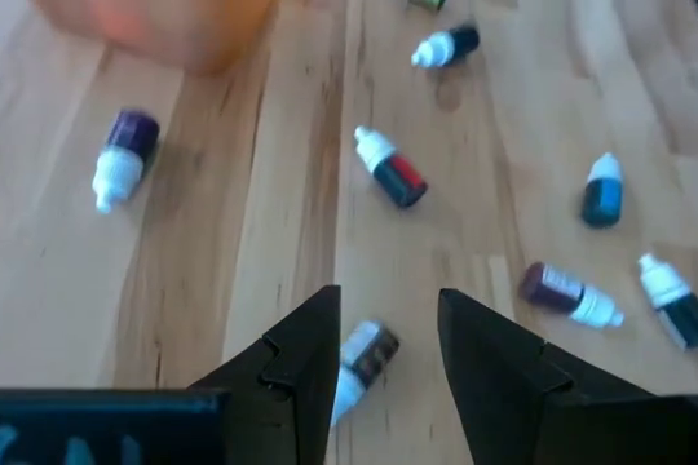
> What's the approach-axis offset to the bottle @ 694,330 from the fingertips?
7.9 centimetres along the approach axis.
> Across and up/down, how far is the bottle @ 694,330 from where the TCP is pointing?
Slide 15.4 centimetres to the right and 5.7 centimetres down.
